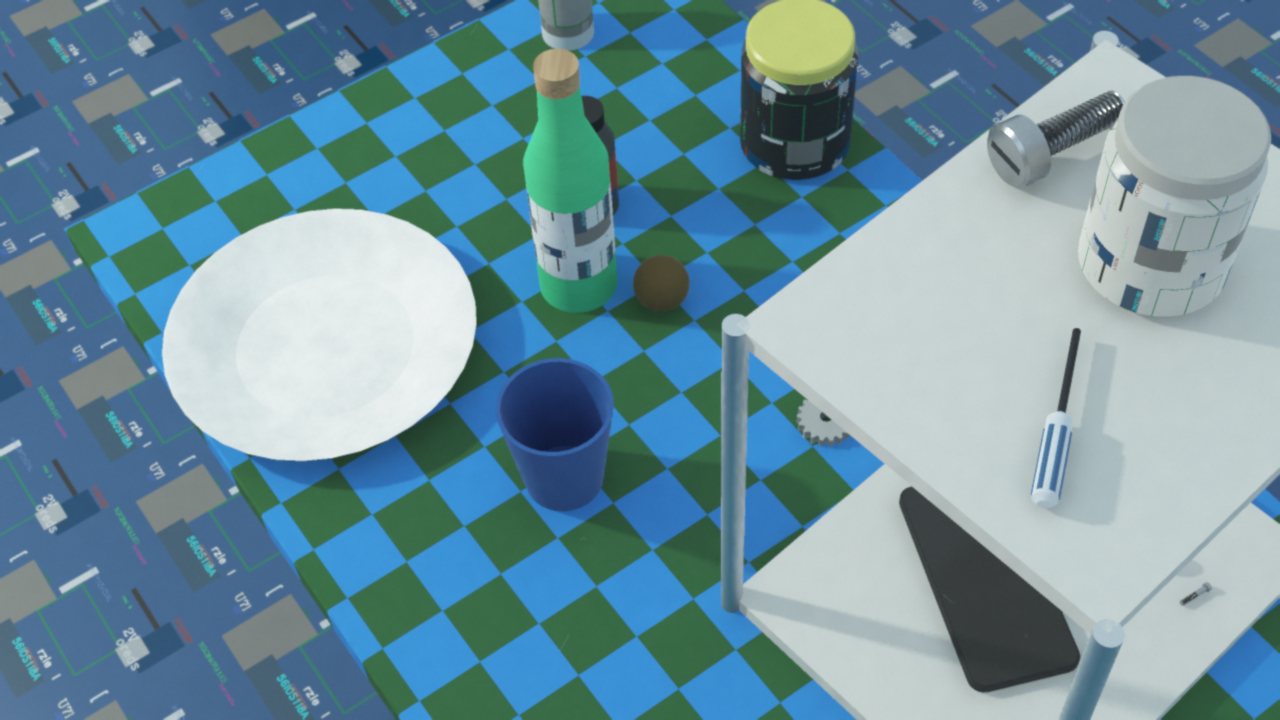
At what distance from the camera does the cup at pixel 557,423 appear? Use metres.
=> 1.22
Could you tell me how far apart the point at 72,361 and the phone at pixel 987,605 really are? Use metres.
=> 1.36
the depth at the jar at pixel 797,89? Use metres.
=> 1.30
